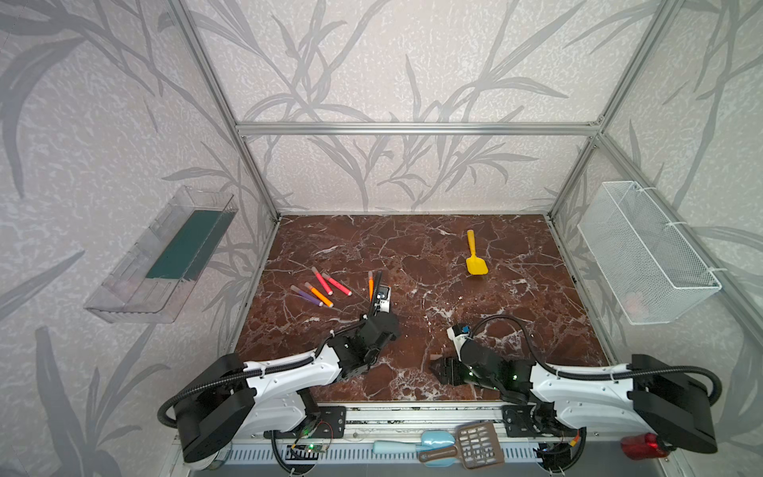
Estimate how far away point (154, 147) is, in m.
0.68
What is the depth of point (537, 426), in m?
0.73
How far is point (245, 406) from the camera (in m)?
0.41
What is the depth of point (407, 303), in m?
0.97
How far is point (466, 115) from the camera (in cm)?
96.1
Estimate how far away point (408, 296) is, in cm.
98.9
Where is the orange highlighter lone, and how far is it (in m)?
(329, 303), 0.965 m
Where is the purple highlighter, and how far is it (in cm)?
(295, 289), 100.1 cm
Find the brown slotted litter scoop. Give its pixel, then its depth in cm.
(479, 446), 72.4 cm
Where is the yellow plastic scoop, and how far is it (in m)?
(476, 265), 1.060 m
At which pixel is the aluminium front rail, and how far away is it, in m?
(366, 418), 0.765 m
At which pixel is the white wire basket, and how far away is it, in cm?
(647, 281), 78.4 cm
